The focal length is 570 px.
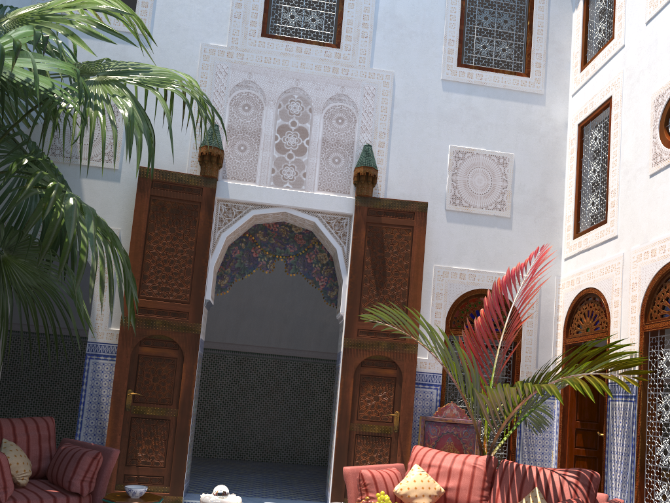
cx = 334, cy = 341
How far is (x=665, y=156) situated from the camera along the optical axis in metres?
3.57

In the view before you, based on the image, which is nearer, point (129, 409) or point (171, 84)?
point (171, 84)

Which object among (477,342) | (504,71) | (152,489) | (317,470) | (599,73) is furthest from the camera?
(317,470)

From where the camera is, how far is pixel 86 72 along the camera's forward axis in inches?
125

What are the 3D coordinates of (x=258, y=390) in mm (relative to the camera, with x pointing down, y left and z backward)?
(593, 945, -7104)

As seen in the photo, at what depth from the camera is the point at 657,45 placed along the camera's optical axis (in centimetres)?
376

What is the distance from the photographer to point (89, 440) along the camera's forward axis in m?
4.19

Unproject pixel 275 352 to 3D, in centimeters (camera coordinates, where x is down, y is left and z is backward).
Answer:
(13, 74, -717)

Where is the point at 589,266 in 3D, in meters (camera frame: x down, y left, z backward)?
(-0.57, -1.92, -4.32)

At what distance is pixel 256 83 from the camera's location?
458 centimetres

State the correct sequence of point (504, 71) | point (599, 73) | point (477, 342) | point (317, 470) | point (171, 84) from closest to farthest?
point (171, 84) < point (477, 342) < point (599, 73) < point (504, 71) < point (317, 470)

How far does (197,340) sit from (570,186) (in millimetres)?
3254

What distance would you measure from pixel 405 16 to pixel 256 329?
382 cm

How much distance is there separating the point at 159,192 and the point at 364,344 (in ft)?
6.30

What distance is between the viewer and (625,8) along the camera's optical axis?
4.17 meters

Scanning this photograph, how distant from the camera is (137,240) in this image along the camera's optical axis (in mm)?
4241

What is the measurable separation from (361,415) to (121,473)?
179cm

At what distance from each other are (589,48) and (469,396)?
10.6 feet

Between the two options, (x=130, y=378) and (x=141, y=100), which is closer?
(x=130, y=378)

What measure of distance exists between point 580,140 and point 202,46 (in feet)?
10.2

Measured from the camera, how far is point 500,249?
470cm

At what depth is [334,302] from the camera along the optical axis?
478 cm

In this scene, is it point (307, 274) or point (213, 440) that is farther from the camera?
point (213, 440)
